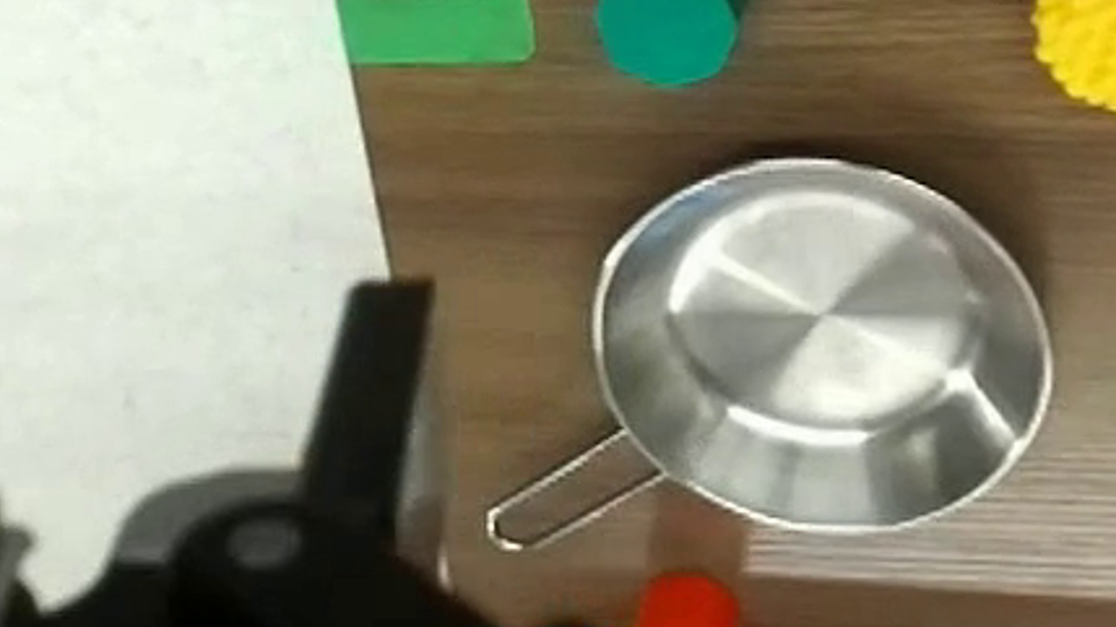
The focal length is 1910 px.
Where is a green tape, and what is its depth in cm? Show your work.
Pixel: (409, 27)
Opposite edges: (345, 31), (532, 27)
Apparent size = sqrt((532 - 345)^2 + (31 - 27)^2) = 187 px
Actual size: about 5.8 cm
Depth = focal length * actual size / apparent size = 1910 * 5.8 / 187 = 59.2 cm
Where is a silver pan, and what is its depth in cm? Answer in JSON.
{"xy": [815, 313], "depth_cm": 58.7}
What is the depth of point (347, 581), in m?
0.111
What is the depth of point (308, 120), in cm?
146.3
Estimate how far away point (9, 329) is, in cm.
164.8
